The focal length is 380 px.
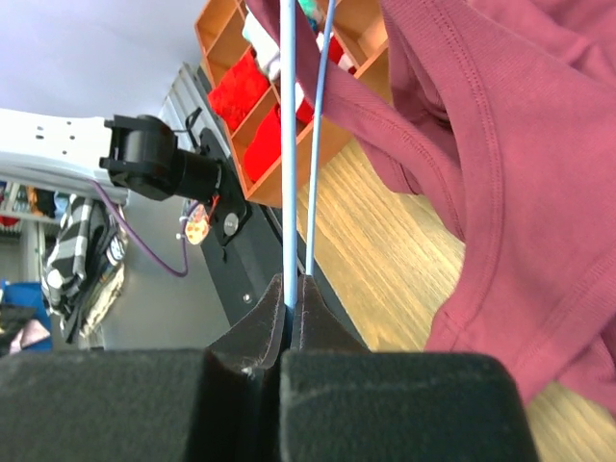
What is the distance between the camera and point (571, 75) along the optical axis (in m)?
0.181

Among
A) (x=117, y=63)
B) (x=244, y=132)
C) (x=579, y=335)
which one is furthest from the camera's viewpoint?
(x=117, y=63)

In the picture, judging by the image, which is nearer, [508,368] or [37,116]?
[508,368]

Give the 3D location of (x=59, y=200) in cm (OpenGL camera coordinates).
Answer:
(-139.4, 18.0, -207.2)

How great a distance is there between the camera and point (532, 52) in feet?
0.602

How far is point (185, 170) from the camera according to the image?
47.8cm

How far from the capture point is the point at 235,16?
1.610ft

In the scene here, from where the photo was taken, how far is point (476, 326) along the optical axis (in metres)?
0.239

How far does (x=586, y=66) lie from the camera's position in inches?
8.67

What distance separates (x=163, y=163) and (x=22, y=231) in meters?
2.484

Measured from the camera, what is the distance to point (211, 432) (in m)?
0.040

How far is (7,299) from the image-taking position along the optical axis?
1.611 meters

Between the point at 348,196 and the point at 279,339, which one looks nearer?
the point at 279,339

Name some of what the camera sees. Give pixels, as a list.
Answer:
- hanger (291, 144)

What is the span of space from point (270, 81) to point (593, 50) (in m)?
0.281

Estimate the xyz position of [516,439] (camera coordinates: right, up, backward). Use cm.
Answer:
(1.6, -1.6, -2.9)

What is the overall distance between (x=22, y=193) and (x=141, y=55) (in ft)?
6.621

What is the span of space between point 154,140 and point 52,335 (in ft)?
5.141
